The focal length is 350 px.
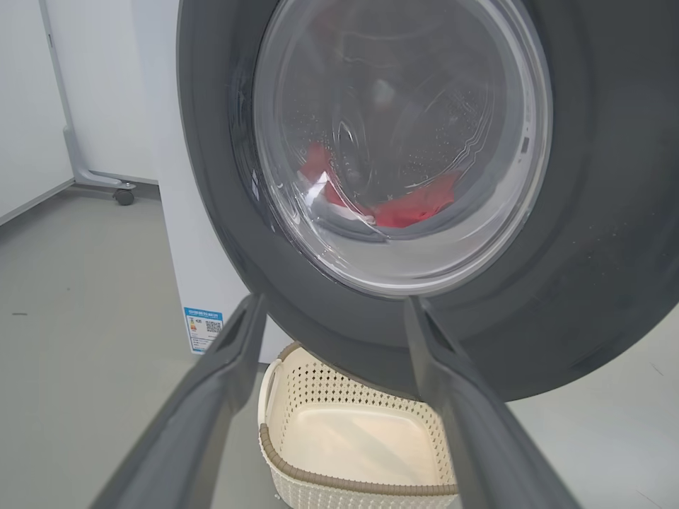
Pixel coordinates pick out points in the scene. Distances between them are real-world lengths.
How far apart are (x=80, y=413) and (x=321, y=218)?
45.5cm

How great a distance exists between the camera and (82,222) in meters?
0.915

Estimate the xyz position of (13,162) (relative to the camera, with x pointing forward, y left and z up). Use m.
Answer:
(0.842, 0.811, 0.229)

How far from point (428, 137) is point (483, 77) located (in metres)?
0.084

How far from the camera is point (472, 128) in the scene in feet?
1.347

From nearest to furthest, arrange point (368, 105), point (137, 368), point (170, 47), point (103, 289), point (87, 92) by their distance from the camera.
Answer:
1. point (170, 47)
2. point (368, 105)
3. point (137, 368)
4. point (103, 289)
5. point (87, 92)

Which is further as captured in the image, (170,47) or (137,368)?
(137,368)

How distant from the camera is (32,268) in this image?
72.1 centimetres

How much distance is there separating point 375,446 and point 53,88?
1177 mm

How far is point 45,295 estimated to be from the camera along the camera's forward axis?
66.8cm

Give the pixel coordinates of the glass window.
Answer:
(398, 141)

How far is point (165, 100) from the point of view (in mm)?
359

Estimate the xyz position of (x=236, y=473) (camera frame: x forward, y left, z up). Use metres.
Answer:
(0.455, 0.140, -0.300)

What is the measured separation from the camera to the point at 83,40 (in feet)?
2.864

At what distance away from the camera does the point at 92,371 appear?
0.550 metres

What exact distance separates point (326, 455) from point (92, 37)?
1.105 m

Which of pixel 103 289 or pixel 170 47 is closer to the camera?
pixel 170 47

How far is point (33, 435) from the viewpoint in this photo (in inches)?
17.52
